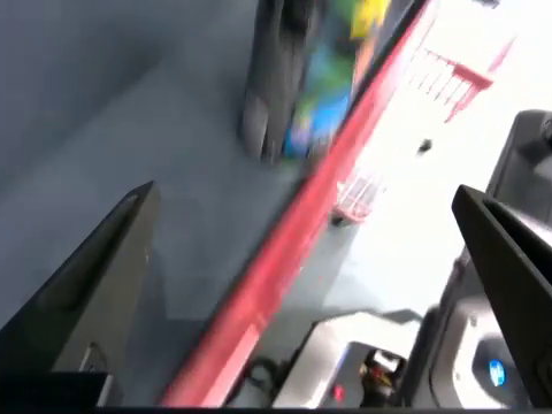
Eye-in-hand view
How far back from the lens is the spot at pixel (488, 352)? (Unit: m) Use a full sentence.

Relative to the camera, the spot at pixel (488, 352) sits at a depth of 0.375 m.

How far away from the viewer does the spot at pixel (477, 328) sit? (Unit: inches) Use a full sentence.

Seen from the camera, the spot at pixel (477, 328) lies at a depth of 15.0 in.

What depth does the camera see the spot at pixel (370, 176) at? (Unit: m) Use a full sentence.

In camera coordinates, the spot at pixel (370, 176) has a depth of 1.372 m.

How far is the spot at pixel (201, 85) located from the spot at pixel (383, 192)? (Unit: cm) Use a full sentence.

The distance separating the spot at pixel (201, 85) and the spot at pixel (383, 192) is roughly 116.3 cm.

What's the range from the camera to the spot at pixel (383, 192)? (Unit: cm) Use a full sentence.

In camera coordinates, the spot at pixel (383, 192) has a depth of 135.8 cm.

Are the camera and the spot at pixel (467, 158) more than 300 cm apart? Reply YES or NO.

NO

